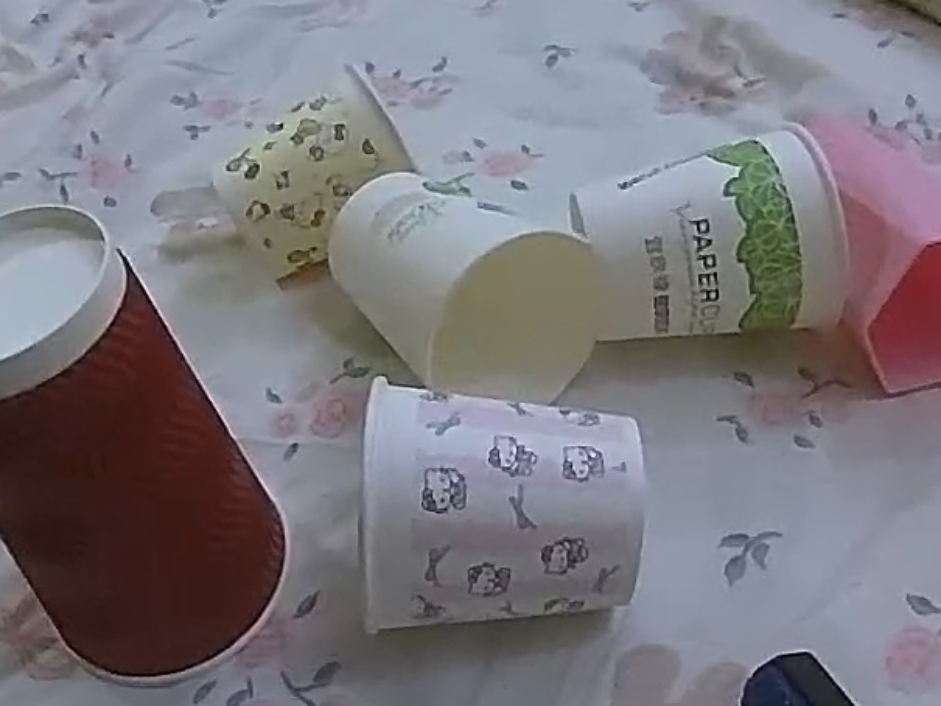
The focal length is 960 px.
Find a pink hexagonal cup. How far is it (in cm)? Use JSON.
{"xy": [930, 277], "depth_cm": 25.6}
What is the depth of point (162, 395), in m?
0.233
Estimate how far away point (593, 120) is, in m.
0.419
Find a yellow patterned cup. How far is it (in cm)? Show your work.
Location: (300, 176)
Edge pixels: (238, 241), (393, 123)
Apparent size = sqrt((393 - 238)^2 + (241 - 123)^2) = 195 px
True size: about 7.3 cm
Distance = focal length * true size / apparent size = 960 * 7.3 / 195 = 35.9 cm
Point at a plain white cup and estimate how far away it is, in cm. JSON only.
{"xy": [464, 285], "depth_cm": 27.3}
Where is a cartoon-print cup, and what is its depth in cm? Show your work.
Location: (507, 506)
Edge pixels: (363, 506), (644, 506)
Apparent size = 644 - 363 = 281 px
True size: about 7.0 cm
Distance = focal length * true size / apparent size = 960 * 7.0 / 281 = 23.9 cm
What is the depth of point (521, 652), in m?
0.260
